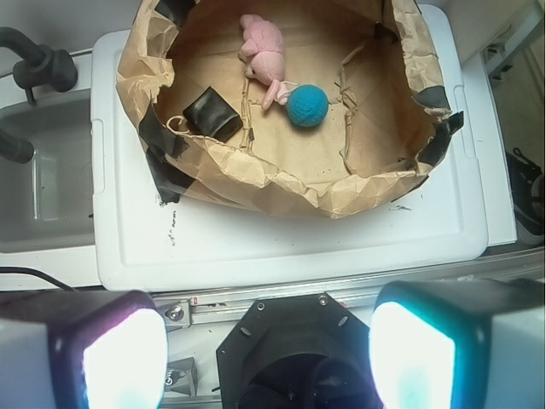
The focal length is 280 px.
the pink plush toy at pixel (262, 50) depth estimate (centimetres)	27.3
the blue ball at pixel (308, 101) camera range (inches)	10.7
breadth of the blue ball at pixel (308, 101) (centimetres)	4.0
